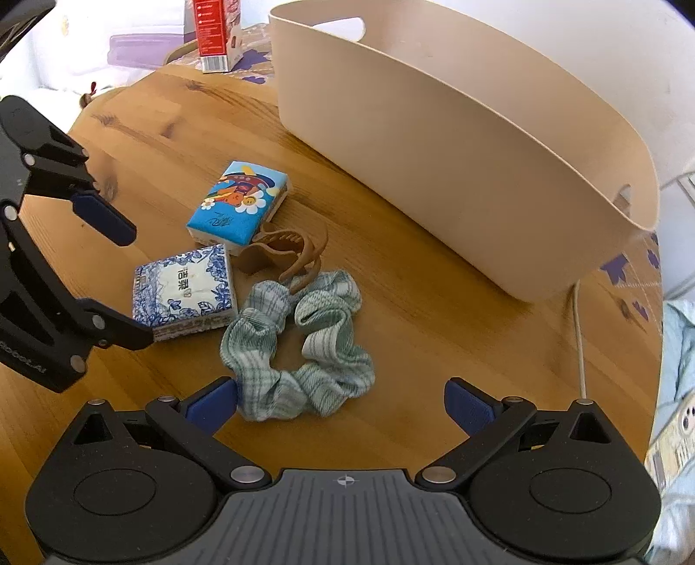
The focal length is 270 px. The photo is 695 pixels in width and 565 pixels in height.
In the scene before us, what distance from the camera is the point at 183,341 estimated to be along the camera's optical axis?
5.64 inches

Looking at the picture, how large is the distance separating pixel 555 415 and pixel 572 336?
0.608 feet

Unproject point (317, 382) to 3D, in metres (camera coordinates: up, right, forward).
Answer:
(-0.044, -0.015, 0.128)

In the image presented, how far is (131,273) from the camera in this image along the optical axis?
0.149 m

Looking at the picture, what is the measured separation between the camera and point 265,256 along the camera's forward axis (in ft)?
0.511

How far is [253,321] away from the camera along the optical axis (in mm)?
134

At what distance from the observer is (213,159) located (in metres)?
0.188

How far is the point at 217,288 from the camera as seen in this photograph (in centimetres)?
13.7

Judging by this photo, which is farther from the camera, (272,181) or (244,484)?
(272,181)

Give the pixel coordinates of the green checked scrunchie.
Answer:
(300,343)

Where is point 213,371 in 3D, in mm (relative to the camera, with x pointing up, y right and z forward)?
(-46, -80, 141)

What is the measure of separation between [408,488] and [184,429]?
66 mm

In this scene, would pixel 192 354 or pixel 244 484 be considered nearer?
pixel 244 484

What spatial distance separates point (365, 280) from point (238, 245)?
82mm

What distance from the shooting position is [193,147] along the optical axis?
0.191 metres

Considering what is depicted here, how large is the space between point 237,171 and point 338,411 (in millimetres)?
172

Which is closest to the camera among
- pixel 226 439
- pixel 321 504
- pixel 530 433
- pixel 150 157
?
pixel 321 504

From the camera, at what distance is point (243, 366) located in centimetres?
12.1
